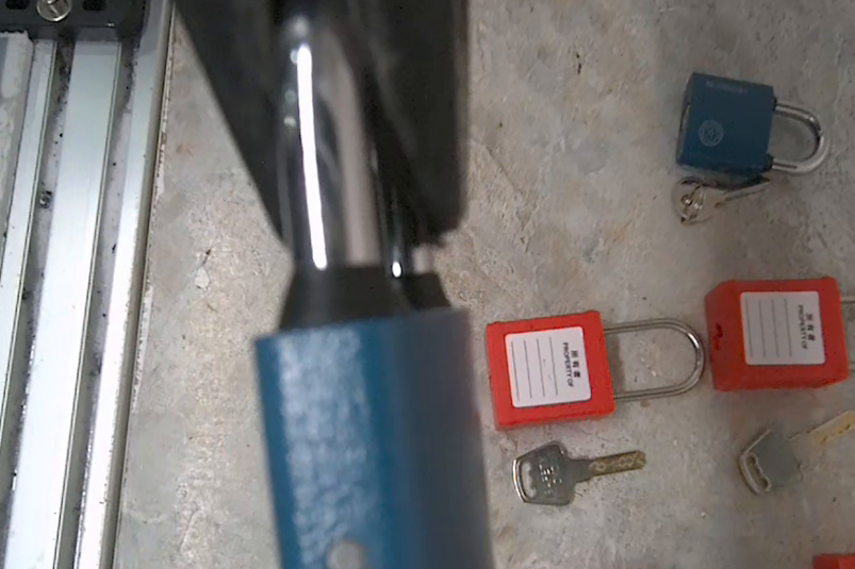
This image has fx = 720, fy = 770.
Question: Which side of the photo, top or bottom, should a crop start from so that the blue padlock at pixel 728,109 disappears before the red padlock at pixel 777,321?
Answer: Top.

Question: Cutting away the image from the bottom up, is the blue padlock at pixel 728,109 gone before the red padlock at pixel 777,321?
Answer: No.

